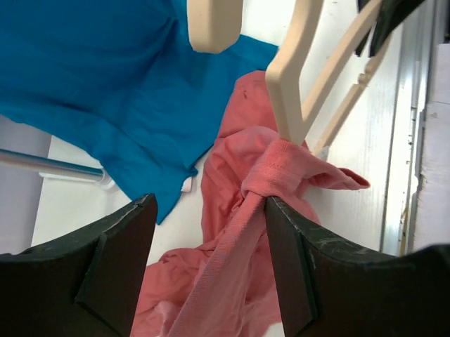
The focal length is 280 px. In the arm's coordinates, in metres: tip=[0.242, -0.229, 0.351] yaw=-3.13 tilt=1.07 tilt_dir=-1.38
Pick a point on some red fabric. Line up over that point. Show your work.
Red fabric: at (197, 305)
Going straight down, the gripper lands at: (280, 209)
Gap right in the picture ≈ -0.004 m
Gap up in the picture ≈ -0.052 m
Picture right, in the arm's axes = (cos(yaw), sin(yaw)) = (cos(-3.13), sin(-3.13)) = (-1.000, -0.012)
Picture up, in the arm's axes = (-sin(yaw), cos(yaw)) = (0.012, -1.000)
Move = gap right × picture right + gap up × picture up = -0.004 × (-1.000, -0.012) + (-0.052) × (0.012, -1.000) = (0.003, 0.052) m
Goal = tip + move = (0.242, -0.229) + (0.003, 0.052) = (0.245, -0.177) m
Length of the move = √(0.003² + 0.052²) = 0.052 m
Already lined up (within 0.02 m)? 0.052 ≥ 0.02, so no
